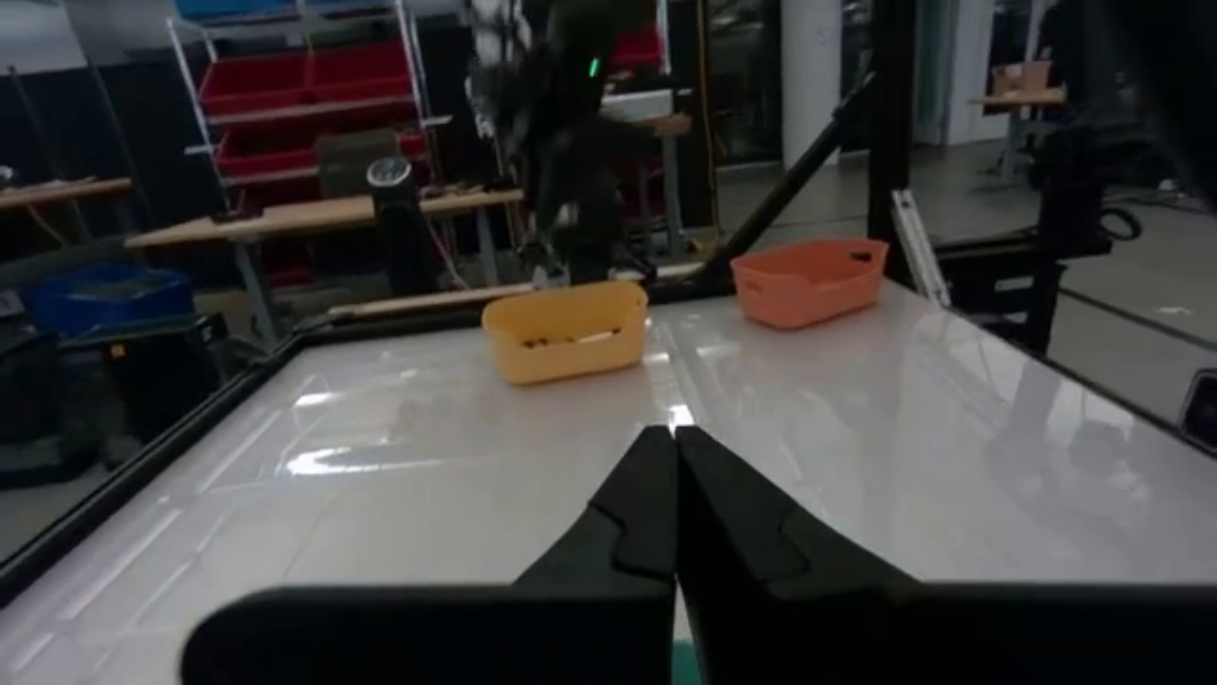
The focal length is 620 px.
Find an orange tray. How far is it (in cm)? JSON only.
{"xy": [801, 284], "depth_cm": 59.3}
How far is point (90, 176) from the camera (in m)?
3.67
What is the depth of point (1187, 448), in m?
0.37
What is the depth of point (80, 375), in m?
2.25
